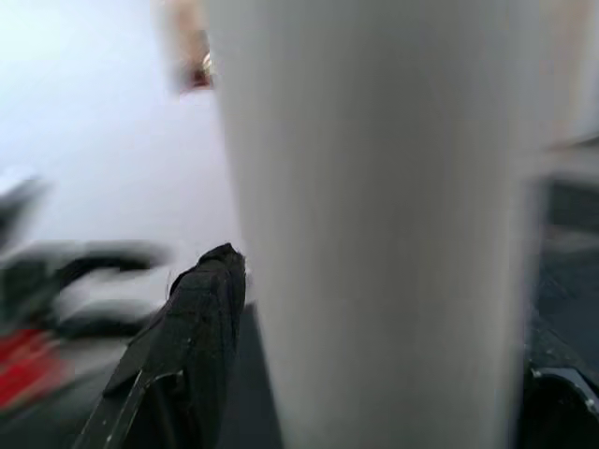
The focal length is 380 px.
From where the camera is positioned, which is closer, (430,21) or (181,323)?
(430,21)

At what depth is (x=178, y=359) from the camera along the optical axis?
6.0cm

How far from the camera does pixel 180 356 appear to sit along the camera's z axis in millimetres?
61

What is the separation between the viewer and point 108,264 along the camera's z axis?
288mm

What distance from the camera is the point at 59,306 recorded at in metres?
0.251

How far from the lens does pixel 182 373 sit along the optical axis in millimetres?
59

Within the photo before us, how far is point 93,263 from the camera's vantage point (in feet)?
0.917

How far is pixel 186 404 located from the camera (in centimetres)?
6.1

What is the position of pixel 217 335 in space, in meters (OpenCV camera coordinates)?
(-0.016, 0.022, 0.072)

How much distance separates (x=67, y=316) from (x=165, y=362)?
0.243 metres

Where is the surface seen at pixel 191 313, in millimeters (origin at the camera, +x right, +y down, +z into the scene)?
(-20, 17, 67)

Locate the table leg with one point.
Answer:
(374, 224)

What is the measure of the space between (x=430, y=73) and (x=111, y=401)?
0.063 metres

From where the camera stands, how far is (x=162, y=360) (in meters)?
0.061

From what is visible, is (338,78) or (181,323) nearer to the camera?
(338,78)

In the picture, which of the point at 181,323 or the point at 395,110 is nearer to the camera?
the point at 395,110
